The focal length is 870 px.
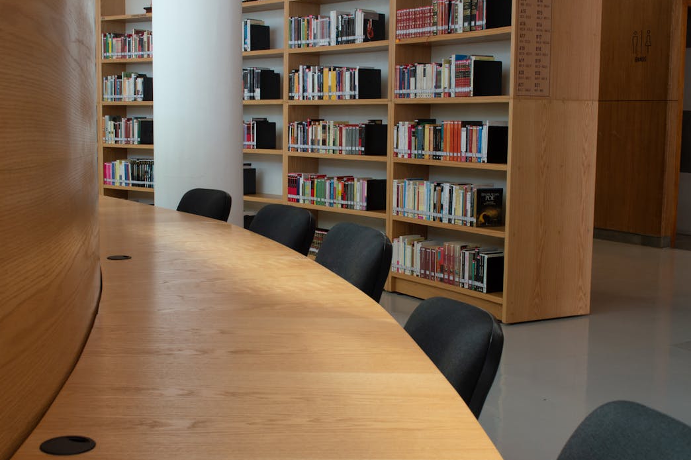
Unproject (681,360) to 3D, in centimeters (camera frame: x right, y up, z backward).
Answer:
(172, -66, -447)

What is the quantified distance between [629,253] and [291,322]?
683 cm

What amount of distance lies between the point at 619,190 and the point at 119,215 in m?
6.18

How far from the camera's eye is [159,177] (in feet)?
17.6

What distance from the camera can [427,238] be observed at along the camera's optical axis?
6177 millimetres

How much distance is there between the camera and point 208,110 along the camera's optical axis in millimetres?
5096

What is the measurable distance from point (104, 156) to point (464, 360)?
7.62m

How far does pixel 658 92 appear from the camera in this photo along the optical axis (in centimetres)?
842

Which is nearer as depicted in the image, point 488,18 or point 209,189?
point 209,189

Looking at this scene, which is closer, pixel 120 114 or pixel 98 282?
pixel 98 282

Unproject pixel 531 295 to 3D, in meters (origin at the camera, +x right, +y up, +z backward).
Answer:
(1.12, -0.40, -5.24)

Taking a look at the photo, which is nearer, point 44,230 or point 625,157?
point 44,230

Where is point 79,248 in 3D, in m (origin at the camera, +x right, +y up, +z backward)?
(-0.48, -0.03, -1.54)

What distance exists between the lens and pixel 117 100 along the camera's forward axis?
8.43 metres

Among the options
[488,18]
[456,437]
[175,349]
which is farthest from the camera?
[488,18]

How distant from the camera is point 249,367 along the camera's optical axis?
59.0 inches

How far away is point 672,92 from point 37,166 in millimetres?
8107

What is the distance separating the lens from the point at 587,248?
5.47 meters

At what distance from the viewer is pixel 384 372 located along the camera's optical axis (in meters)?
1.48

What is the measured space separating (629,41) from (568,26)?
3.85 metres

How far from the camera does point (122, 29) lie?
8.72 m

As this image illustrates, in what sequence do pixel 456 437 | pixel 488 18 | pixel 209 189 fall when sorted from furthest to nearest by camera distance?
pixel 488 18 > pixel 209 189 > pixel 456 437

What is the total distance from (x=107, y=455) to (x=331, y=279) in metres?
1.32
